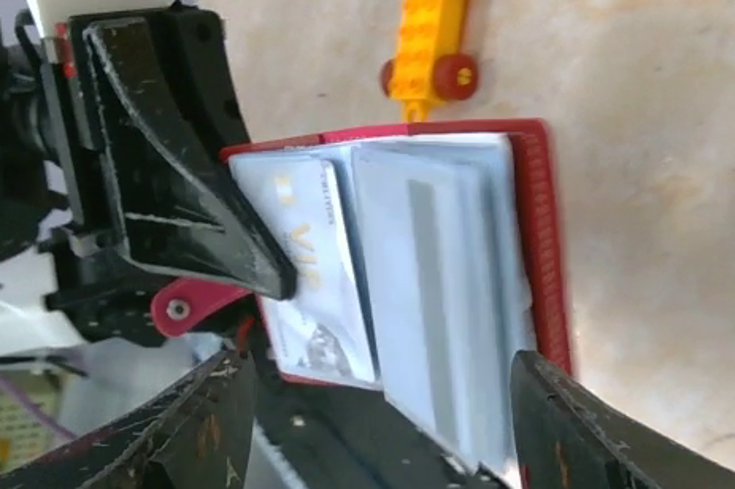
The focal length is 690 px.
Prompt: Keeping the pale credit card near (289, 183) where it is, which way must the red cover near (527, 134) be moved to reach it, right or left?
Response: left

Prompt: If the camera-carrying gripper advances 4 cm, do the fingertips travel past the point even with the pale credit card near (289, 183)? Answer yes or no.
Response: No

